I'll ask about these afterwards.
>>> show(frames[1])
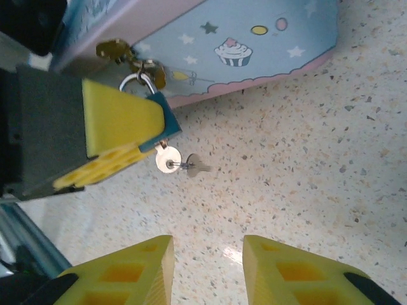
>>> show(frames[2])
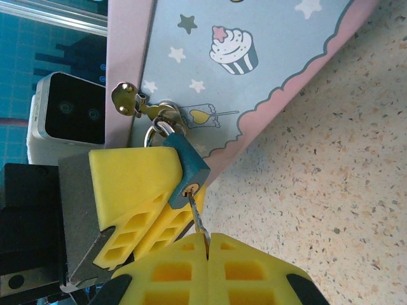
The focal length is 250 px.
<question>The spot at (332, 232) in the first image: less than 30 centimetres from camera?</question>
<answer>yes</answer>
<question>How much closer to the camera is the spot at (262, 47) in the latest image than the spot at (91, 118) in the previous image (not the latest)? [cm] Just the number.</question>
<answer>2.5</answer>
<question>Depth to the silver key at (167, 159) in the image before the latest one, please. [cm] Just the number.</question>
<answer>13.2</answer>
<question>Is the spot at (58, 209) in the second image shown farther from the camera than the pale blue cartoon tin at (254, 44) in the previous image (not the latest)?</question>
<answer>yes</answer>
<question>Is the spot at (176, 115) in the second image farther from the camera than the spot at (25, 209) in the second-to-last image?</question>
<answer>no</answer>
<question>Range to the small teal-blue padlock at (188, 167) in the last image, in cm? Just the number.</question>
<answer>10.2</answer>
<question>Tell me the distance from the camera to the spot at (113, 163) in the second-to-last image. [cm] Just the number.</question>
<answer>13.6</answer>
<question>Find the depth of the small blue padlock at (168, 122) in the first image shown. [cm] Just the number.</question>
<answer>12.9</answer>
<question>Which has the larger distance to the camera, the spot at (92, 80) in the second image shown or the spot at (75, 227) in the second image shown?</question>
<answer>spot at (92, 80) in the second image shown</answer>
